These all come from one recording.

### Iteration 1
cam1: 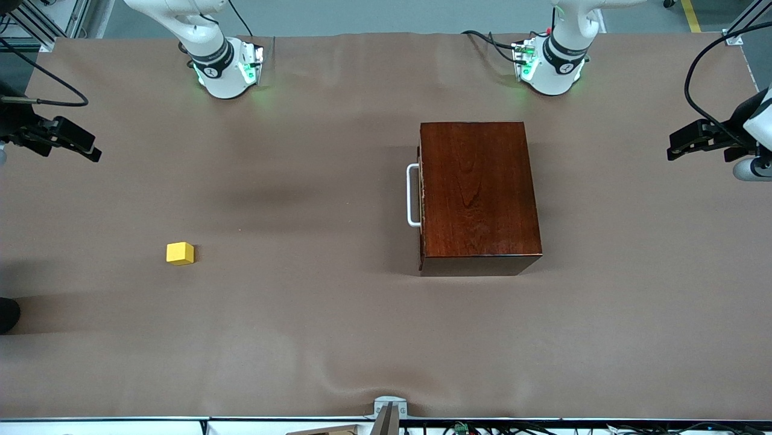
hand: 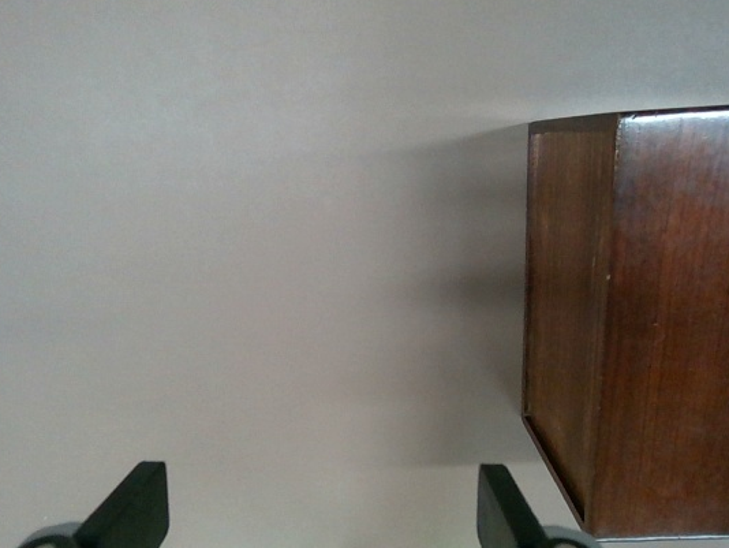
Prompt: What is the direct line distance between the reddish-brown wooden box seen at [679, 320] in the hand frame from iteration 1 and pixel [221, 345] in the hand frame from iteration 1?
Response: 470 millimeters

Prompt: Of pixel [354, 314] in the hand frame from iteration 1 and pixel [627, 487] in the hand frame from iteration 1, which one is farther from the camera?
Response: Pixel [354, 314] in the hand frame from iteration 1


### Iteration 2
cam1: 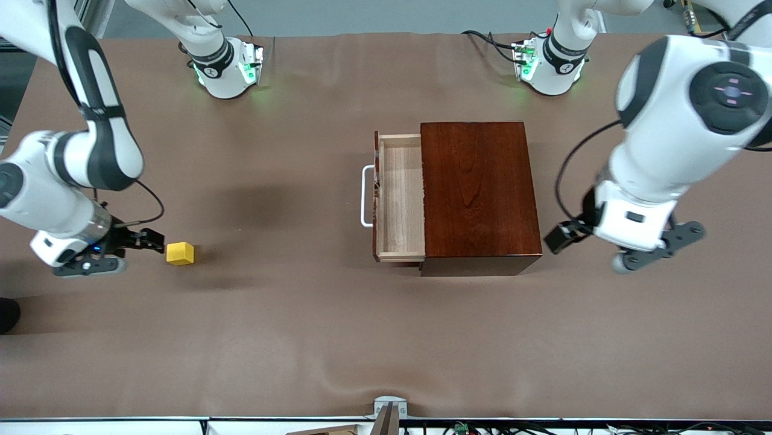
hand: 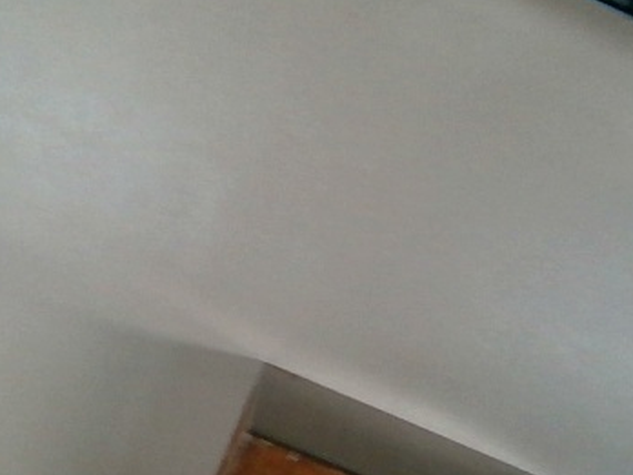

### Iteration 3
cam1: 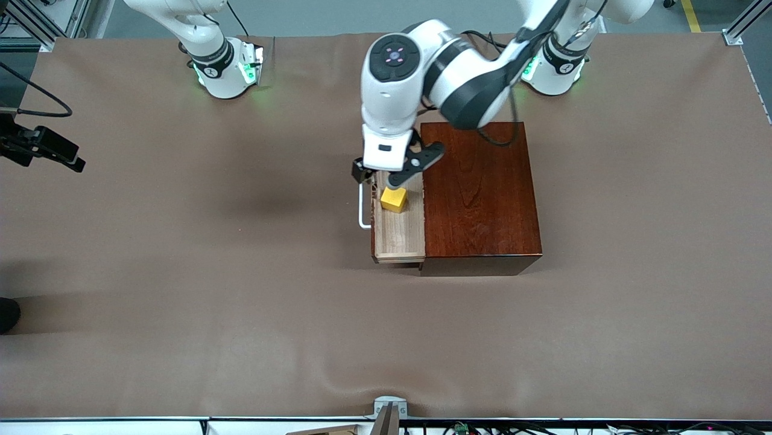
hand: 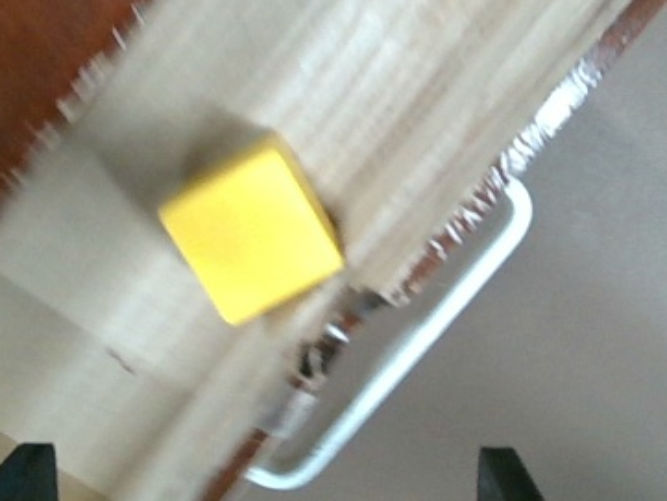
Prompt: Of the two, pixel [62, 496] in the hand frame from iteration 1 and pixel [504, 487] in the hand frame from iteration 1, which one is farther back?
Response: Pixel [62, 496] in the hand frame from iteration 1

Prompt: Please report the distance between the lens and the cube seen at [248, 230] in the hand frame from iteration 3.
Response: 259 millimeters

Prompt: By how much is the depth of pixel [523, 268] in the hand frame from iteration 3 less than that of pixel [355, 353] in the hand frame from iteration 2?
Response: 101 millimeters

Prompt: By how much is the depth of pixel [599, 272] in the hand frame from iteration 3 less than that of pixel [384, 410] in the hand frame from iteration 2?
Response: 97 millimeters

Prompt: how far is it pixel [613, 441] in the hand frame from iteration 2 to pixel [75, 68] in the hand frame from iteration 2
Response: 508 millimeters

